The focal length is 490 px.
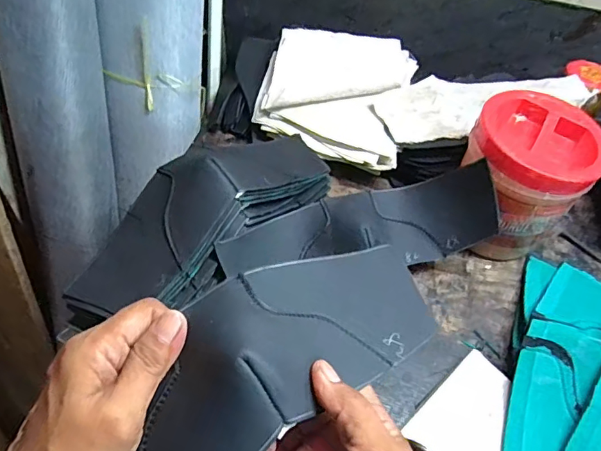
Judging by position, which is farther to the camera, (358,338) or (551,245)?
(551,245)

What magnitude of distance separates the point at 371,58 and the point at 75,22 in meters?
0.349

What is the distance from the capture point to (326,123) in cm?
58.3

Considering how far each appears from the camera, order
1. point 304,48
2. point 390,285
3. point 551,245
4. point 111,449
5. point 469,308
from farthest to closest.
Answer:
1. point 304,48
2. point 551,245
3. point 469,308
4. point 390,285
5. point 111,449

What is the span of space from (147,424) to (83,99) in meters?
0.407

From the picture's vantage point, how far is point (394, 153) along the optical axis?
0.562m

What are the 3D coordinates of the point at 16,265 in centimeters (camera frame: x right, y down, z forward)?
(-35.8, 5.1, 60.3)

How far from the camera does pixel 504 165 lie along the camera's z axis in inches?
18.57

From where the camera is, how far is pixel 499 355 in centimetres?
47.0

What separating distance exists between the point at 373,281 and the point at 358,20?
0.502 m

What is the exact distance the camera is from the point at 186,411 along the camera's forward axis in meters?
0.241

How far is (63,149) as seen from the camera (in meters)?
0.531

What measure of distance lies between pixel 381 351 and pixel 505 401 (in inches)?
7.50

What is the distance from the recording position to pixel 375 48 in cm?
65.1

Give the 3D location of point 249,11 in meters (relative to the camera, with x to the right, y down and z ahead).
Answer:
(-0.077, -0.324, 0.737)

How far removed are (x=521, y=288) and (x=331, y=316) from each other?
30.8cm

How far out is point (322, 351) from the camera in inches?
10.62

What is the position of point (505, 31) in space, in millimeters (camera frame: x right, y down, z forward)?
(276, -261, 666)

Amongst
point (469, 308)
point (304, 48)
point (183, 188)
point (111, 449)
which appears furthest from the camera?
point (304, 48)

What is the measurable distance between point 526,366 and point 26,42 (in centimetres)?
54.8

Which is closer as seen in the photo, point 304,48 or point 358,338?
point 358,338

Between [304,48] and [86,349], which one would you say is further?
[304,48]

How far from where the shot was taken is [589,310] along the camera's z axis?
0.479 m
